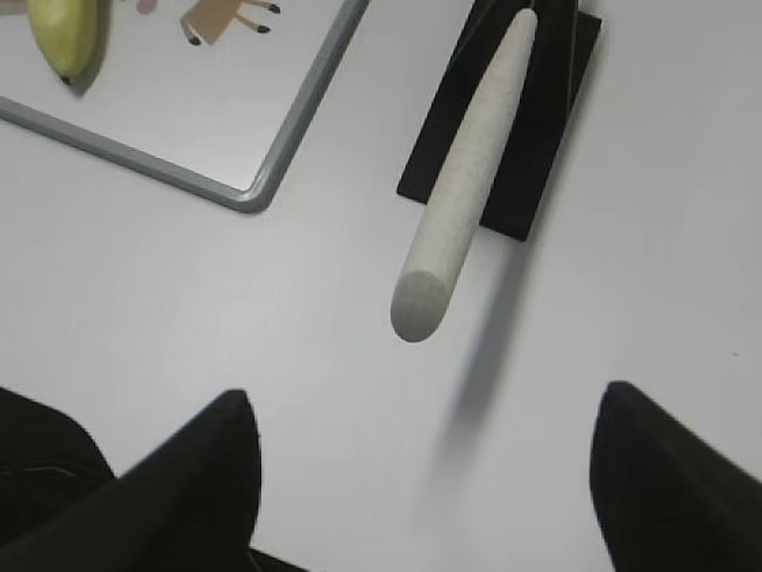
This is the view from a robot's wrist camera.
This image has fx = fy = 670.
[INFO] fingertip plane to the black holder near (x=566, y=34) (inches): 9
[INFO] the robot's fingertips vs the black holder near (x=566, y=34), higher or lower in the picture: lower
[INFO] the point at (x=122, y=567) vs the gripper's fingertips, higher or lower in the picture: lower
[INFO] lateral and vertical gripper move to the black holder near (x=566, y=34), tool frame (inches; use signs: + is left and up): [-3, 2]
